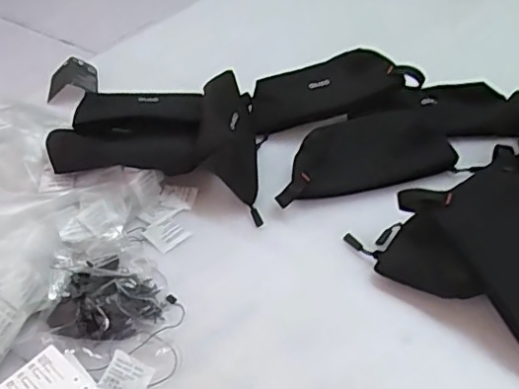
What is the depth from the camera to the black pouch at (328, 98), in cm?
76.2
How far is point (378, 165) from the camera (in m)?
0.670
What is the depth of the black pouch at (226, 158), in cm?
71.0
